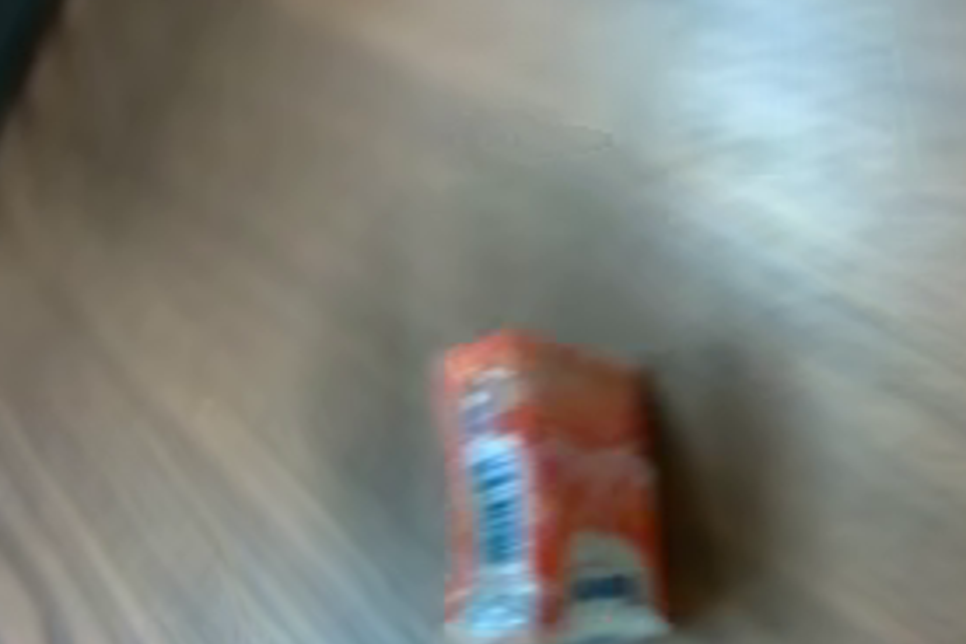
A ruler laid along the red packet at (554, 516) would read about 7.1 cm.
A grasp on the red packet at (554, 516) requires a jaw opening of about 5.1 cm.
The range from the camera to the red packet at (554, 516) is 26.1 cm.
